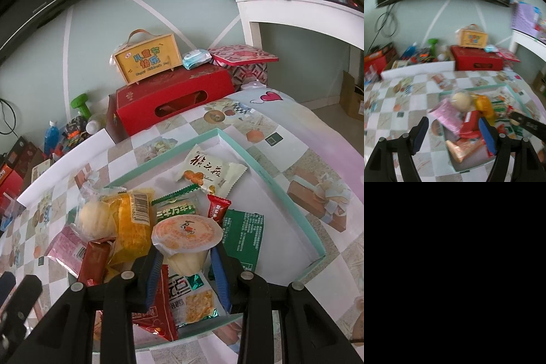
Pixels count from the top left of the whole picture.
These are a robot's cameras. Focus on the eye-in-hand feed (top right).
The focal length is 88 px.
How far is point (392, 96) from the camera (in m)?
0.29
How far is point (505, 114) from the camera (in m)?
0.24
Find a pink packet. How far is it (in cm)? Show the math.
Pixel: (446, 116)
Edges: (437, 106), (461, 124)
Size in the image = √((461 - 437)² + (124 - 106)²) = 30 px
True size ≈ 7.3 cm
Depth = focal length × true size / size in the image = 88 × 7.3 / 30 = 21.4 cm
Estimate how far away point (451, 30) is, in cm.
53.1
